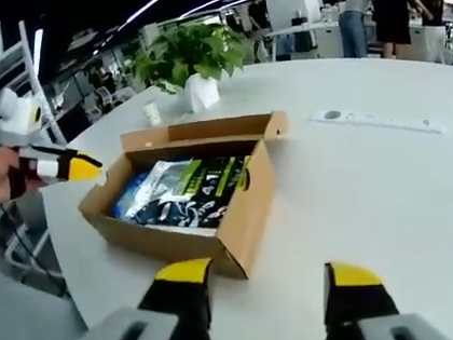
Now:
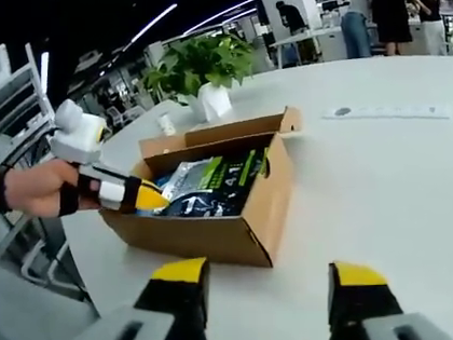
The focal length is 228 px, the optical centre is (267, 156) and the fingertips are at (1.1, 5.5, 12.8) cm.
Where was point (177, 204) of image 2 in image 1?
[152, 208]
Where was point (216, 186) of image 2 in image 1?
[192, 193]
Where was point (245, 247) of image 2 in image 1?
[220, 261]
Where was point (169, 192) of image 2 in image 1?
[145, 193]
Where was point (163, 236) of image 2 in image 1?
[139, 240]
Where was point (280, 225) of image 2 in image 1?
[258, 236]
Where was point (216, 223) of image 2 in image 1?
[189, 238]
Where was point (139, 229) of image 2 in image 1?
[116, 231]
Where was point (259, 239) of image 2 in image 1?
[234, 255]
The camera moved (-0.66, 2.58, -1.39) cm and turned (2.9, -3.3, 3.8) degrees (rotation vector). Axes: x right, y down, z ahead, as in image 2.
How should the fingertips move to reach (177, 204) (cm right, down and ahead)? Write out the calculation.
Match in image 1: (152, 208)
Lens distortion: too large to triangulate
Depth: about 27.6 cm
Right of the camera: about -11.7 cm
Down from the camera: about 6.2 cm
Offset = (right, down, depth) - fingertips = (-11.7, 6.2, 27.6) - (1.1, 5.5, 12.8) = (-12.8, 0.7, 14.8) cm
Would the fingertips close on that exact spot? no
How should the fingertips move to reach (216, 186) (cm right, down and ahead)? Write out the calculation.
Match in image 1: (192, 193)
Lens distortion: small
Corrected for the turn = (192, 193) rotated by (-2.9, 3.3, -3.8) degrees = (209, 209)
Disparity in y = 209 - 186 = 23 px
Pixels from centre = 209 - 156 = 53 px
Depth = (focal length * move down - pixels from centre * move ahead) / disparity = (228 * 2.58 - 53 * (-1.39)) / 23 = (588.24 - (-73.67)) / 23 = 661.91 / 23 = 28.8 cm
Right of the camera: about -6.6 cm
Down from the camera: about 3.9 cm
Offset = (right, down, depth) - fingertips = (-6.6, 3.9, 28.8) - (1.1, 5.5, 12.8) = (-7.7, -1.6, 16.0) cm
Would the fingertips close on that exact spot? no
